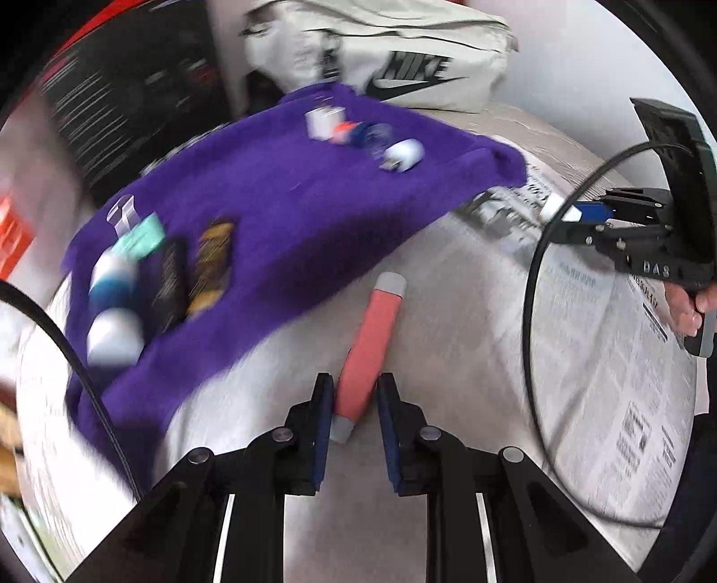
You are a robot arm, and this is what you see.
**If this photo were printed on clear film and viewed from the front, would the white cylinder at (552, 207) be on the right or left of the pink tube at (370, 345)?**
right

**Using top-left origin pixel coordinates, which of the pink tube at (370, 345) or the white cylinder at (552, 207) has the minimum vertical coordinate?**
the white cylinder

**For someone opposite the camera, to bring the white cylinder at (552, 207) closer to the pink tube at (370, 345), should I say move it to your right or left?**
right

**Scanning this photo from top to bottom, which do you reach first, the pink tube at (370, 345) or the white cylinder at (552, 207)?**
the white cylinder

